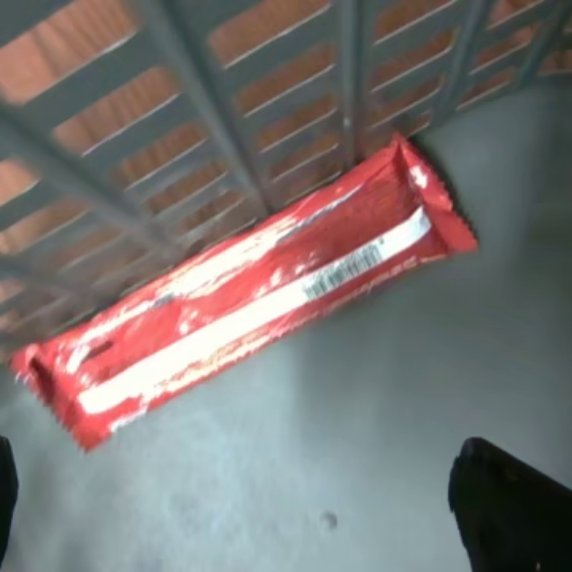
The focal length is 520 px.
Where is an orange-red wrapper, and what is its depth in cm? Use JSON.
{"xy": [375, 224], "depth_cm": 17.8}
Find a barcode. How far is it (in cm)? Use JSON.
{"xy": [361, 259], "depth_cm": 18.2}
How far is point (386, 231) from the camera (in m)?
0.179
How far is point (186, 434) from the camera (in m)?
0.212
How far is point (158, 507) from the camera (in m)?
0.212
